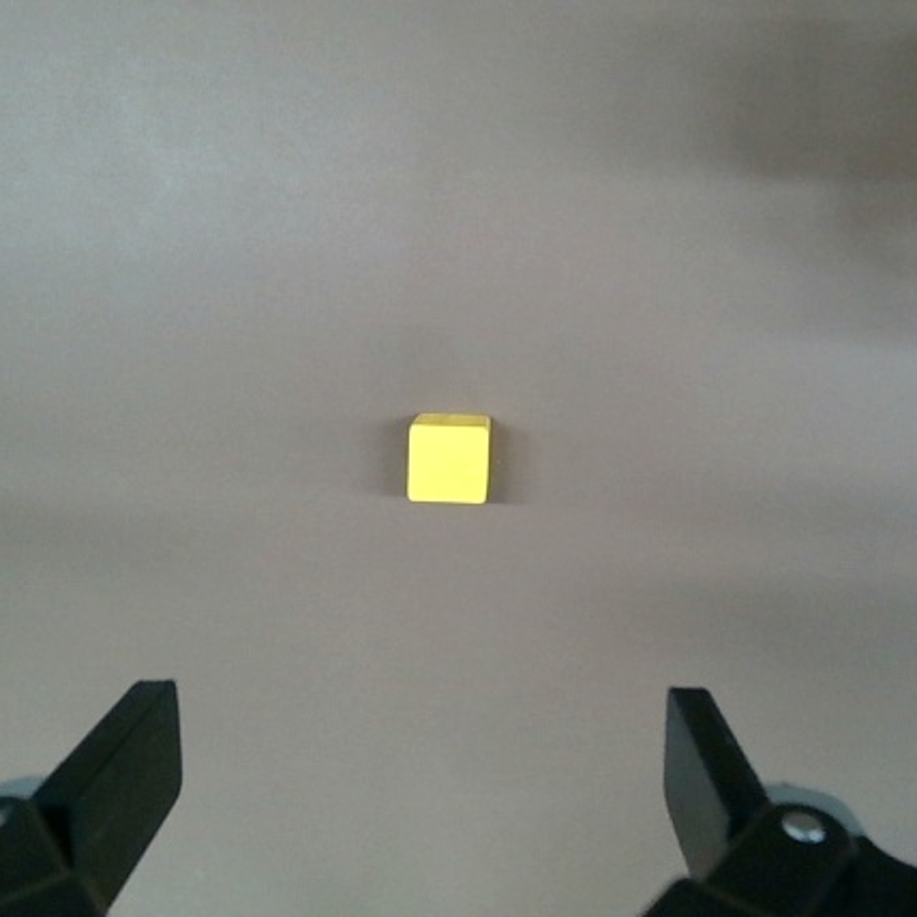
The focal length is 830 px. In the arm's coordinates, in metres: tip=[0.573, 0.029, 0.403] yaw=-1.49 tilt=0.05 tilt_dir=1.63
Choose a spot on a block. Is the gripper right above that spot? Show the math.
Block: at (448, 459)
Where the gripper would land: (489, 436)
Gap right in the picture ~ -0.025 m
Gap up in the picture ~ -0.014 m
Picture right, in the arm's axes = (cos(yaw), sin(yaw)) = (cos(-1.49), sin(-1.49)) = (0.081, -0.997)
Picture up, in the arm's axes = (-sin(yaw), cos(yaw)) = (0.997, 0.081)
Move = gap right * picture right + gap up * picture up = -0.025 * (0.081, -0.997) + (-0.014) * (0.997, 0.081) = (-0.016, 0.024) m
Target = tip + move = (0.573, 0.029) + (-0.016, 0.024) = (0.557, 0.053) m
Distance to move = sqrt((-0.016)**2 + 0.024**2) = 0.029 m
Lined up (within 0.02 m)? 0.029 >= 0.02, so no
